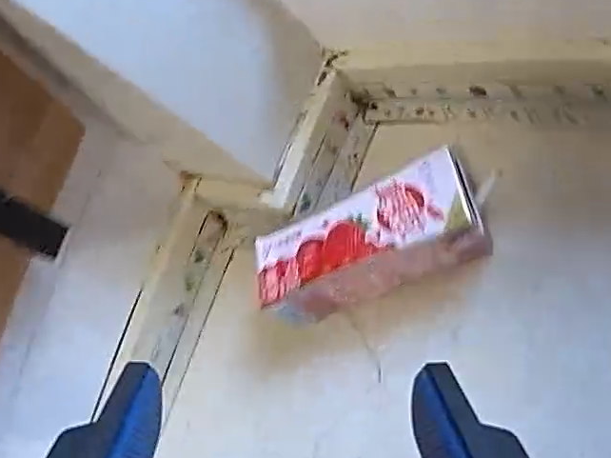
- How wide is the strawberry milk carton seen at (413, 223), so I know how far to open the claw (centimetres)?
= 5.8
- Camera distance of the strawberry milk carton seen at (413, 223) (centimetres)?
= 30.3
